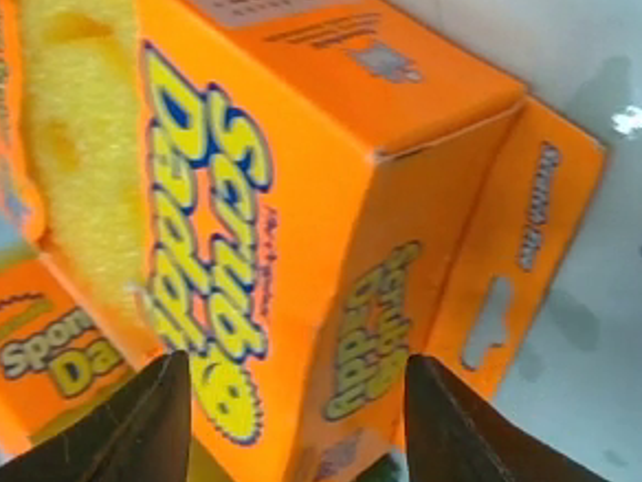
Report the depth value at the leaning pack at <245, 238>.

16.5 centimeters.

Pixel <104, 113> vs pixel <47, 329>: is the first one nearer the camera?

Yes.

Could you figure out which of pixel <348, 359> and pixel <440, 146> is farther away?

Pixel <348, 359>.

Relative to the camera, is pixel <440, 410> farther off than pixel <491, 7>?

No.

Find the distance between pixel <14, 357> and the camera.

21.8 centimeters.

